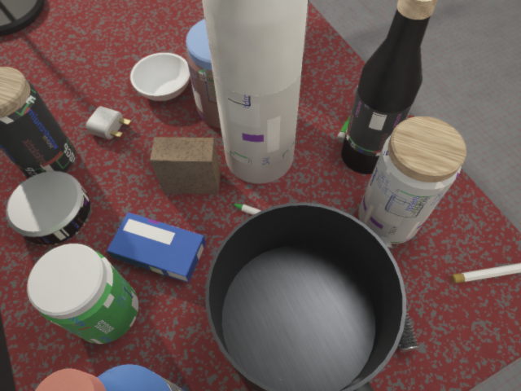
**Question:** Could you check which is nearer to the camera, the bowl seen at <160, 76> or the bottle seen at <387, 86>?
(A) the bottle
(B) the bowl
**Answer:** (A) the bottle

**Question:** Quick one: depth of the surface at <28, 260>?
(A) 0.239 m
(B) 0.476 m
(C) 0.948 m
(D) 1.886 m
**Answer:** (B) 0.476 m

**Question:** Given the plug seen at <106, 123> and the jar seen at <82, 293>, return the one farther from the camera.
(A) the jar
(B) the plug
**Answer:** (B) the plug

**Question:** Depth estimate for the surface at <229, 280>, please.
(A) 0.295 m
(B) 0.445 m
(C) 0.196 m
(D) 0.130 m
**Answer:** (B) 0.445 m

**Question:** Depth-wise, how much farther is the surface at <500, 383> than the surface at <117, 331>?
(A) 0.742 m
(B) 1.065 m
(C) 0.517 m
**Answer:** (A) 0.742 m

